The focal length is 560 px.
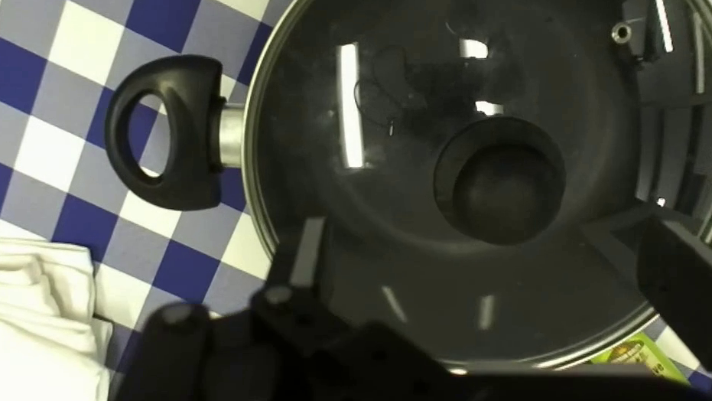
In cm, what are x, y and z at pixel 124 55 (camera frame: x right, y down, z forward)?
(-15.9, -10.0, 39.0)

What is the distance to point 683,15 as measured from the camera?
25.0cm

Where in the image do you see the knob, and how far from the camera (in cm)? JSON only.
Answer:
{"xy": [509, 194], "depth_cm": 24.1}

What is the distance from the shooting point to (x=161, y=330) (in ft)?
0.343

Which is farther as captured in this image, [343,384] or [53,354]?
[53,354]

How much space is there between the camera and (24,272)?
41.9 centimetres

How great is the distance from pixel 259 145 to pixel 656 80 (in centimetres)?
21.0

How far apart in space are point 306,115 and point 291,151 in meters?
0.023

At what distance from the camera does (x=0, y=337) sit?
425 mm

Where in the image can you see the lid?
(391, 207)

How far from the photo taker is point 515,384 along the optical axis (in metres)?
0.092

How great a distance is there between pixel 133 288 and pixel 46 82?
0.544 ft

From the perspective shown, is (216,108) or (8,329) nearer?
(216,108)

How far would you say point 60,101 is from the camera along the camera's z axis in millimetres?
405

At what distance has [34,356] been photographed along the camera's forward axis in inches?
16.70

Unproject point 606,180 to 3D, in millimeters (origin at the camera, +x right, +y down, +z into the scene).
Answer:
(151, -12, 331)

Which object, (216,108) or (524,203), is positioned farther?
(216,108)

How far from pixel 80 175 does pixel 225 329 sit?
1.182ft

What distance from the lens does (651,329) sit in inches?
17.01
